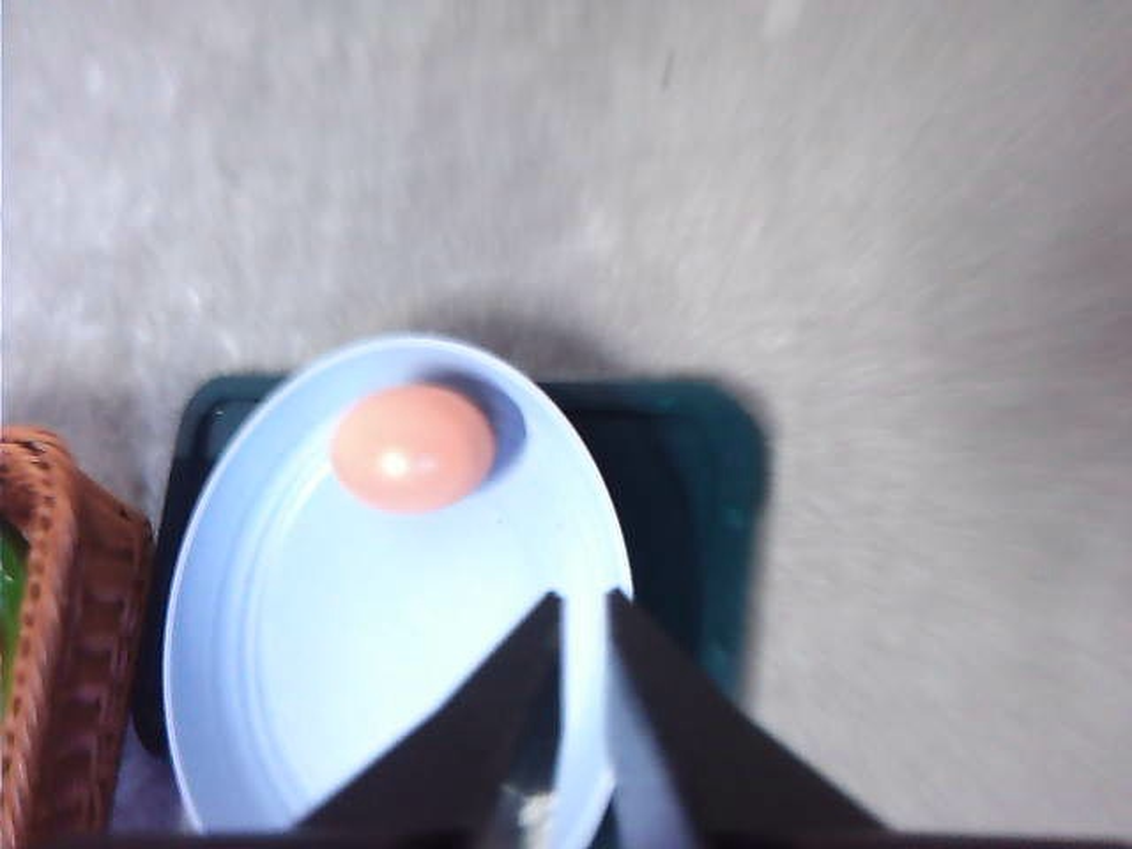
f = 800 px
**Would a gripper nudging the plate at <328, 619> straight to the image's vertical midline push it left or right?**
right

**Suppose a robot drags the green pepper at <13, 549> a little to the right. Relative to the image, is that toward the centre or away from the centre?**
toward the centre

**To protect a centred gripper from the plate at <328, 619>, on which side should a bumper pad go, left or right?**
left

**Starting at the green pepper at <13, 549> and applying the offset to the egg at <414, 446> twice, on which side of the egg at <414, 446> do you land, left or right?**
right

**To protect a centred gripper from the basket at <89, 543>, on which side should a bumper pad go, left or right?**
left

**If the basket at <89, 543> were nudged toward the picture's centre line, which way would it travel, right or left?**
right

